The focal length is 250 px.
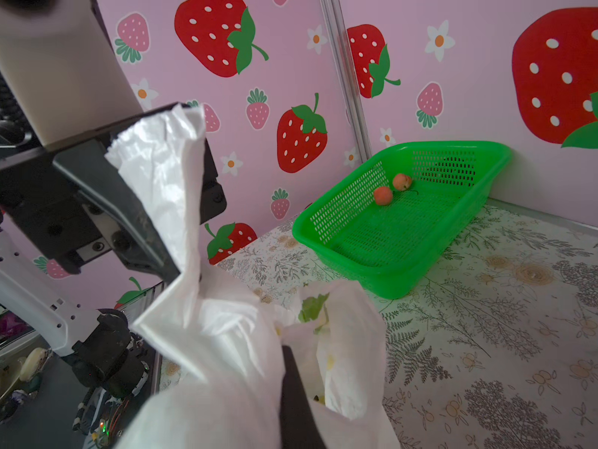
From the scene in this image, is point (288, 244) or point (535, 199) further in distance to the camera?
point (288, 244)

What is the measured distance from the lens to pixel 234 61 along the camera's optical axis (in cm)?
62.5

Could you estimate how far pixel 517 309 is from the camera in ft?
1.171

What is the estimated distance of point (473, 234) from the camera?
0.477 m

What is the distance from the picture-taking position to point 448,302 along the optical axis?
0.396 m

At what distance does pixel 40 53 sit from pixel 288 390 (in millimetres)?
152

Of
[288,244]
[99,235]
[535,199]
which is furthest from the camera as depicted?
[288,244]

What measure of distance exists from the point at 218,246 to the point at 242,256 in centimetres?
12.1

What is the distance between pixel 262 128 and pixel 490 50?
19.68 inches

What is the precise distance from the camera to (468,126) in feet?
1.737

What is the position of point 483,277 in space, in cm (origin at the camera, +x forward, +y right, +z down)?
(40.9, 27.6, 7.4)

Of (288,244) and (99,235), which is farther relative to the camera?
(288,244)

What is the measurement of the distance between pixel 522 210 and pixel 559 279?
0.160 m

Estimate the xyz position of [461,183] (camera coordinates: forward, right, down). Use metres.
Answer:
(0.573, 0.345, -0.083)

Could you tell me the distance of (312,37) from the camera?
0.681 m

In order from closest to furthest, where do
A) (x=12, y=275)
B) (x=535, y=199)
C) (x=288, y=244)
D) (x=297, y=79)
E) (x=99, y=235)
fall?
(x=99, y=235), (x=12, y=275), (x=535, y=199), (x=288, y=244), (x=297, y=79)

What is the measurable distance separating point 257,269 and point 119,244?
508 millimetres

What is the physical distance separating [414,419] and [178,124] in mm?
366

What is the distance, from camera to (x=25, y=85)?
0.094m

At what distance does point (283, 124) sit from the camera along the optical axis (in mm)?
727

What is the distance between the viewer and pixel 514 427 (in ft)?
0.896

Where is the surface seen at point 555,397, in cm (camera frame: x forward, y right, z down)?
(28.1, 25.7, 16.3)

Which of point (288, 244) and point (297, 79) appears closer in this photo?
point (288, 244)
